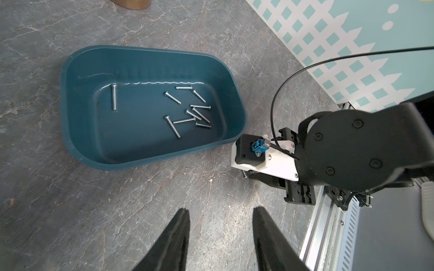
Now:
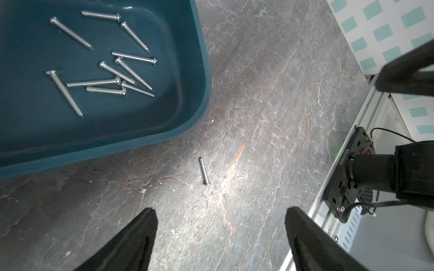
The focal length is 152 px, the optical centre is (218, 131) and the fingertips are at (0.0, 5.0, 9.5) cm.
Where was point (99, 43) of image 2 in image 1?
[183, 101]
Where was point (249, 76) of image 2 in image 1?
[259, 111]
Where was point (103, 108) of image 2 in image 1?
[188, 133]
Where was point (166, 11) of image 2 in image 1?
[213, 82]
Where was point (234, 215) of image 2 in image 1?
[265, 199]
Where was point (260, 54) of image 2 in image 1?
[263, 98]
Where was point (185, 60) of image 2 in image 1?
[226, 106]
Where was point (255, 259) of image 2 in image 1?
[283, 232]
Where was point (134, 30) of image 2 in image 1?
[199, 93]
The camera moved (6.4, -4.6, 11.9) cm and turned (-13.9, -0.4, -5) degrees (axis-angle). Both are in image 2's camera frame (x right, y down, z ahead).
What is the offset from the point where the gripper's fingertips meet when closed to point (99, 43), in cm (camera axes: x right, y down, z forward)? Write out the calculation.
Same point in image 1: (183, 101)
Lens distortion: small
Without the rotation = (183, 101) rotated by (13.9, 0.4, 5) degrees = (186, 57)
Shift in x = 186 − 99 = 87 px
Pixels from centre = 186 − 218 = -32 px
Depth = (focal length × move right − pixels from centre × move ahead) ÷ shift = (152 × 6.4 − (-32) × 11.9) ÷ 87 = (972.8 − (-380.8)) ÷ 87 = 1353.6 ÷ 87 = 15.6 cm
Right of the camera ≈ -12.3 cm
Down from the camera ≈ -8.6 cm
Offset = (right, down, depth) − fingertips = (-12.3, -8.6, 15.6) − (0.0, 5.0, 9.5) = (-12.3, -13.6, 6.1) cm
Would closing now pinch that exact spot? no
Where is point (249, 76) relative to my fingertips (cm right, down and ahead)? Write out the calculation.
Same point in image 1: (259, 111)
Lens distortion: small
Without the rotation = (259, 111) rotated by (13.9, 0.4, 5) degrees = (266, 75)
Shift in x = 266 − 249 = 17 px
Pixels from centre = 266 − 218 = 48 px
Depth = (focal length × move right − pixels from centre × move ahead) ÷ shift = (152 × 6.4 − 48 × 11.9) ÷ 17 = (972.8 − 571.2) ÷ 17 = 401.6 ÷ 17 = 23.6 cm
Right of the camera ≈ 4.8 cm
Down from the camera ≈ -8.0 cm
Offset = (right, down, depth) − fingertips = (4.8, -8.0, 23.6) − (0.0, 5.0, 9.5) = (4.8, -13.0, 14.1) cm
Would closing now pinch that exact spot? no
